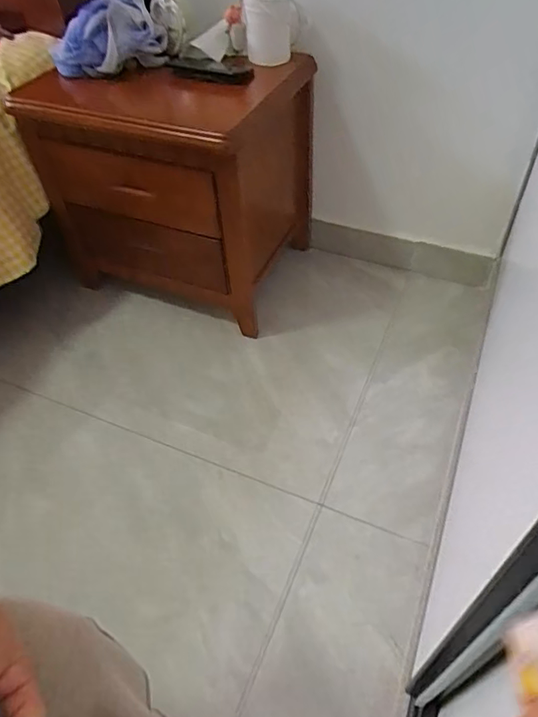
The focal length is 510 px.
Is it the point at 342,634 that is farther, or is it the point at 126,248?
the point at 126,248

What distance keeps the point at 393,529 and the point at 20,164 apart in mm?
994

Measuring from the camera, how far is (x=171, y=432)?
1017 mm

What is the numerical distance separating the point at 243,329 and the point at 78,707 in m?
0.828

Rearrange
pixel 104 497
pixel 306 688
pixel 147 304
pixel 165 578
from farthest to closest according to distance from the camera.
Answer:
1. pixel 147 304
2. pixel 104 497
3. pixel 165 578
4. pixel 306 688

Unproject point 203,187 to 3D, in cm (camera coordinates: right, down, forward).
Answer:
(-11.5, -30.6, 89.6)

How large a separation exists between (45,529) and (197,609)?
299mm

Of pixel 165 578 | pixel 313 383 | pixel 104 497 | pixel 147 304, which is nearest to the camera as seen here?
pixel 165 578

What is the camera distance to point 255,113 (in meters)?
0.922

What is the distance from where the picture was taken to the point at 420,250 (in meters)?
1.243

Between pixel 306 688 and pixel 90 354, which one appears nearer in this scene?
pixel 306 688

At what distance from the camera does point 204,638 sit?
2.610 ft

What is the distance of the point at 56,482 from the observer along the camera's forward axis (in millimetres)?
957

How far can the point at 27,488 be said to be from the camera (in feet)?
3.108

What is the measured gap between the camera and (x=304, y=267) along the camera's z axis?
4.298 ft

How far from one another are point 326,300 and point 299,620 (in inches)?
28.10

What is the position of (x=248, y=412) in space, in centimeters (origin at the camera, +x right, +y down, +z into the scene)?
(-4.1, 10.9, 104.2)

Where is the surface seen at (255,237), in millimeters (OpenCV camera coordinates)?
(-26, -233, 967)

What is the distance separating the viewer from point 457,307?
1.200m

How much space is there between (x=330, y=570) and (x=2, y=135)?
98.3cm

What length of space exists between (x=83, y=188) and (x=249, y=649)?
2.849 ft

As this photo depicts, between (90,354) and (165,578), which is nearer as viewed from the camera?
(165,578)

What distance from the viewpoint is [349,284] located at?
1264 millimetres
